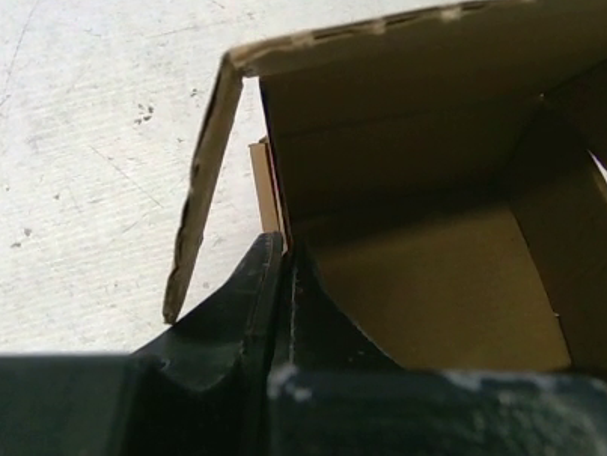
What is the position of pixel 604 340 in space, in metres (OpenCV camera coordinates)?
(0.103, 0.038, 0.203)

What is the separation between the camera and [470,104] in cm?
18.3

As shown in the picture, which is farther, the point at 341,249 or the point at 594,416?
the point at 341,249

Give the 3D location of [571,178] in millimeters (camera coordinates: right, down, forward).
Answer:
(93, -17, 205)

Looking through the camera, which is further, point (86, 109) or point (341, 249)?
point (86, 109)

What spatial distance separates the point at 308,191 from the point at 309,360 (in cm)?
14.8

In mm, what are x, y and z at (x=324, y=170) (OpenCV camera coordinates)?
(7, -20, 206)

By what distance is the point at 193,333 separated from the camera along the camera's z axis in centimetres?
8.8

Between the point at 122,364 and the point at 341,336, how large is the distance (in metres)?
0.055

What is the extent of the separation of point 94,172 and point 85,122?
0.096 feet

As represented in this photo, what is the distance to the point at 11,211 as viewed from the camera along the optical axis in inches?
10.18

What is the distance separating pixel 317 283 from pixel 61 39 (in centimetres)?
25.4

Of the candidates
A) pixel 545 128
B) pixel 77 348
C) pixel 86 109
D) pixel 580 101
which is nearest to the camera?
pixel 580 101

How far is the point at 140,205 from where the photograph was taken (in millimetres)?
261

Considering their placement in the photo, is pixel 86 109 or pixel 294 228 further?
pixel 86 109

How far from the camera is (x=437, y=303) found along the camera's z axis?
23.9 centimetres

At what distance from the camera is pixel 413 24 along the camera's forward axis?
8.9 cm

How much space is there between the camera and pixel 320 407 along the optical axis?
0.033 metres

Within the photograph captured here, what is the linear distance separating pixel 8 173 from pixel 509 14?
0.240 metres

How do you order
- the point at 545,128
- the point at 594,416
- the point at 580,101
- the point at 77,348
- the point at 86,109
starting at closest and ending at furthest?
the point at 594,416
the point at 580,101
the point at 545,128
the point at 77,348
the point at 86,109

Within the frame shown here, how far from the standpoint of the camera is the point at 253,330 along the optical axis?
8.9 centimetres

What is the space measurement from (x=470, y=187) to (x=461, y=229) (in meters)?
0.021

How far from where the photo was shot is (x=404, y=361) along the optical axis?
23.0 centimetres
